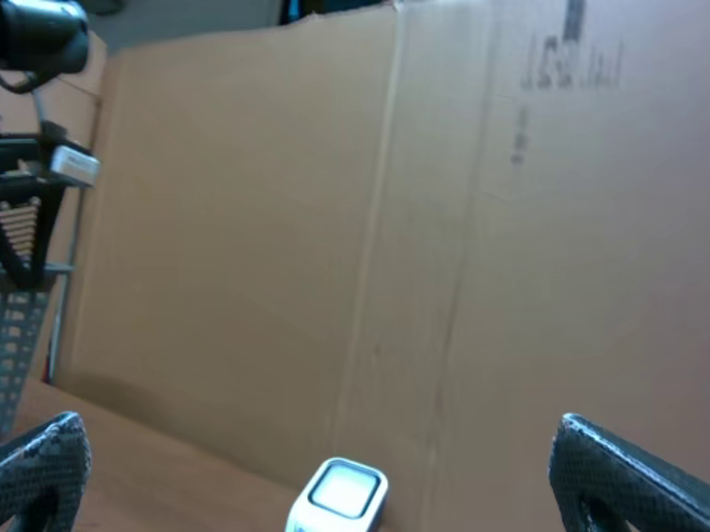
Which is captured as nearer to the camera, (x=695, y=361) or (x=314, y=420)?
(x=695, y=361)

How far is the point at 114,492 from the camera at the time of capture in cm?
60.6

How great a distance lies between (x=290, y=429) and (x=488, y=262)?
394 millimetres

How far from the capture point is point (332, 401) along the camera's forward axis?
725 millimetres

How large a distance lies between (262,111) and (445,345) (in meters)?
0.495

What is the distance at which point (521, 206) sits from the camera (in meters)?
0.639

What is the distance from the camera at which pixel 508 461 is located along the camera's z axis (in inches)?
24.56

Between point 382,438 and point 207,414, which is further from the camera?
point 207,414

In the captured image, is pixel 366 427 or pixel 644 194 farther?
pixel 366 427

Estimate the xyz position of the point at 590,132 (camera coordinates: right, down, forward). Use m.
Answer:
(0.290, -0.166, 0.614)

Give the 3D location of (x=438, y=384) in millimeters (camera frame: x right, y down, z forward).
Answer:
(112, 162, 664)

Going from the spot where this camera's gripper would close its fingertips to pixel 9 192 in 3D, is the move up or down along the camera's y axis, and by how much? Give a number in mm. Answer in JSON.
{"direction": "up", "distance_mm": 84}

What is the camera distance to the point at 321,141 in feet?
2.517

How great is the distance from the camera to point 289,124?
796mm

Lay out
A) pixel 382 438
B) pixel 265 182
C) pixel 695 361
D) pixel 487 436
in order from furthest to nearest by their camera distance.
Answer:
1. pixel 265 182
2. pixel 382 438
3. pixel 487 436
4. pixel 695 361

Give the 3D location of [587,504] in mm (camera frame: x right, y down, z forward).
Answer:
(40, 42, 87)

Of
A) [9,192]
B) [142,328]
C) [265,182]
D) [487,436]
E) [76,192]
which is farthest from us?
[76,192]

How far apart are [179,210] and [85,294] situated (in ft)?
1.006

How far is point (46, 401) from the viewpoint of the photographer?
872 millimetres

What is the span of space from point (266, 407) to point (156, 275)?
0.340m

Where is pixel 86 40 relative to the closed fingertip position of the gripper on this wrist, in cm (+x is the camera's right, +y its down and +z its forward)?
(-20.5, -21.3, 26.6)

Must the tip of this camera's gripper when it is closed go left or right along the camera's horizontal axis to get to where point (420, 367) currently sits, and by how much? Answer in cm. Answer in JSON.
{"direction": "right", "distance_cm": 9.8}

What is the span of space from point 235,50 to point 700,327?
810 millimetres

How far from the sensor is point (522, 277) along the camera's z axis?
63.2cm

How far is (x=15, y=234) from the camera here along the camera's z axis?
0.324 meters

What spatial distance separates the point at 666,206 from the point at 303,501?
1.775 feet

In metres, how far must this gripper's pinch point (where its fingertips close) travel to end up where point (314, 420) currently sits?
0.672
